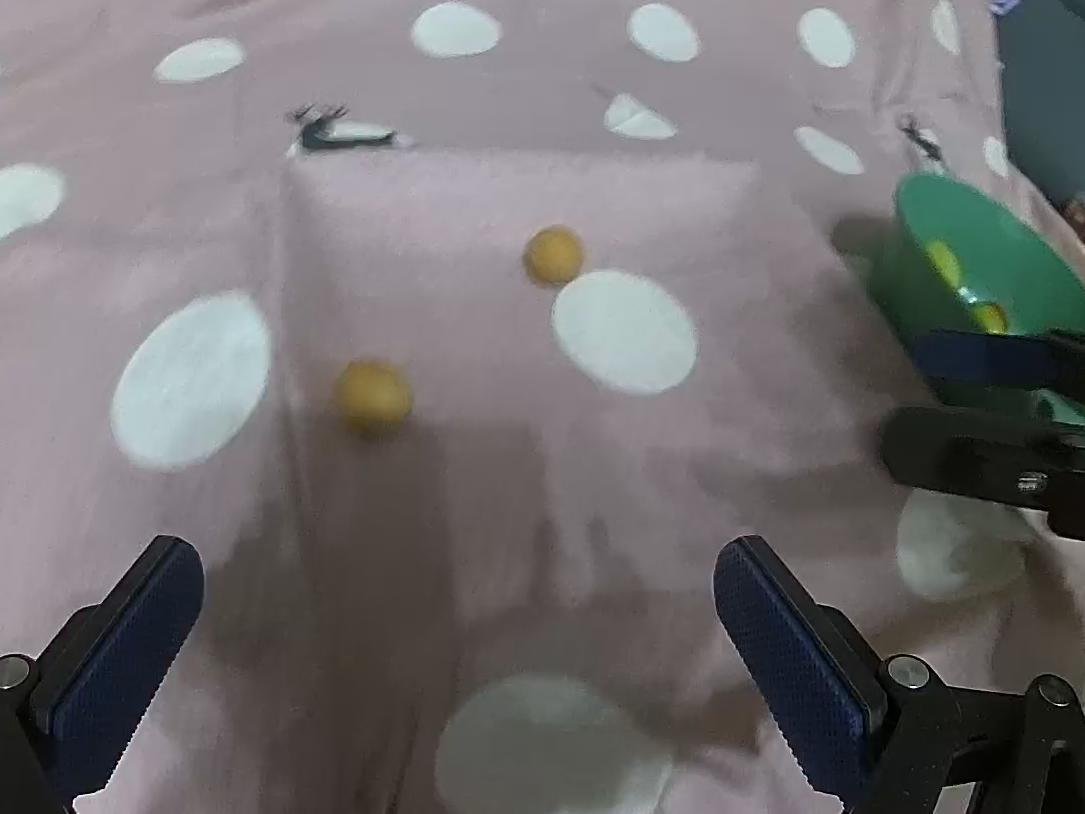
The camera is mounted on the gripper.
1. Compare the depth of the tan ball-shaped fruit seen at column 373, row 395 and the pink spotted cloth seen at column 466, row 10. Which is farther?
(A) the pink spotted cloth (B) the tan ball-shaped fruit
A
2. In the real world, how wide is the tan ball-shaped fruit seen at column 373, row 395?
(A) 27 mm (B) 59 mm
A
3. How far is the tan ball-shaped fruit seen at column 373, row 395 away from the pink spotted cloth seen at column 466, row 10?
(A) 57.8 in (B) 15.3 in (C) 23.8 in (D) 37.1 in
B
